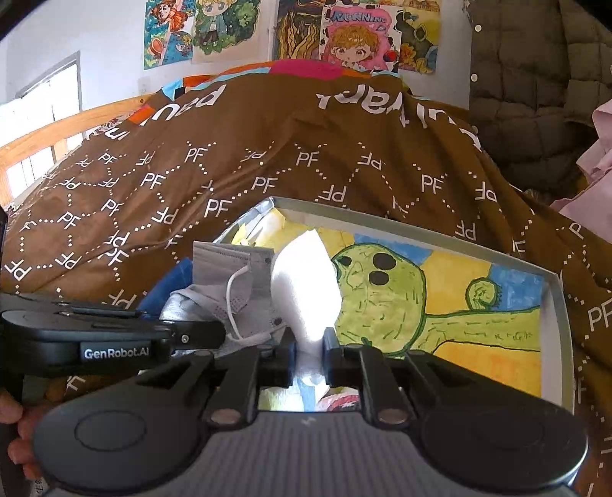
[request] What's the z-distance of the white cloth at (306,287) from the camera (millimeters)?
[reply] 149 mm
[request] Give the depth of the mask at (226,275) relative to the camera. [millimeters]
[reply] 184 mm
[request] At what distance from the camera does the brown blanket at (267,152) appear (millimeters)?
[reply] 385 mm
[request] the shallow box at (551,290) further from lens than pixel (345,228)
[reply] No
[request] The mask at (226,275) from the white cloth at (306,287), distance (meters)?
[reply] 0.064 m
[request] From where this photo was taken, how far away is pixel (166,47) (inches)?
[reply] 28.8 in
